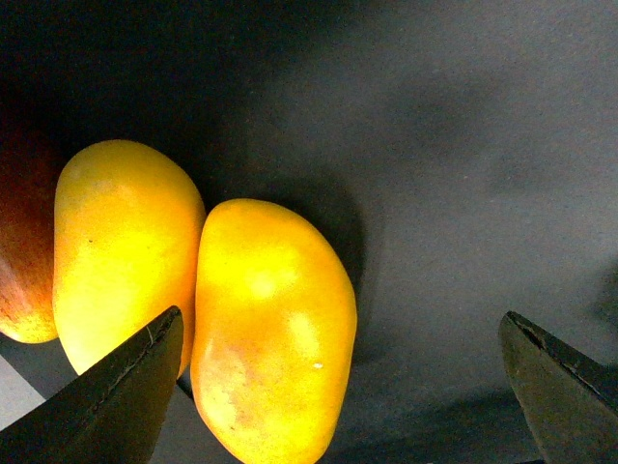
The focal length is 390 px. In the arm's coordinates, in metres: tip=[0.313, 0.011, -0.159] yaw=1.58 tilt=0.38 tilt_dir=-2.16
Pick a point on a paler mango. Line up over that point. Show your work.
Paler mango: at (125, 251)
Spot straight below the gripper: (376, 248)
Offset right in the picture ~ -0.073 m
Offset up in the picture ~ 0.009 m
Picture right, in the arm's axes = (cos(yaw), sin(yaw)) = (cos(1.58), sin(1.58)) = (-0.009, 1.000)
Picture up, in the arm's axes = (-sin(yaw), cos(yaw)) = (-1.000, -0.009)
Move = offset right * picture right + offset up * picture up = -0.073 * (-0.009, 1.000) + 0.009 * (-1.000, -0.009) = (-0.008, -0.073) m
New position = tip + move = (0.313, 0.011) + (-0.008, -0.073) = (0.305, -0.062) m
Distance to move = sqrt((-0.008)**2 + (-0.073)**2) = 0.073 m
Lined up already (within 0.02 m)? 0.073 >= 0.02, so no
